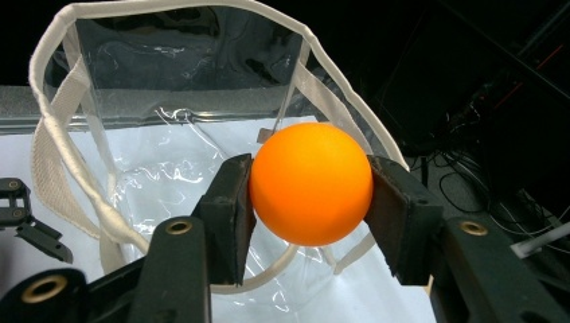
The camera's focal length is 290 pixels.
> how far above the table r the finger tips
249 mm
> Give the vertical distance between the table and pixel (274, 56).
155 mm
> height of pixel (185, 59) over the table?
135 mm
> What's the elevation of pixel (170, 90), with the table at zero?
96 mm
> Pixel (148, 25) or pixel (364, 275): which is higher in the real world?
pixel (148, 25)
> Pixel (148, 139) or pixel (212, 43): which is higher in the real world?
pixel (212, 43)
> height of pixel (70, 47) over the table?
181 mm
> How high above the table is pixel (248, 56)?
146 mm
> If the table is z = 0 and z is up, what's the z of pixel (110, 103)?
89 mm
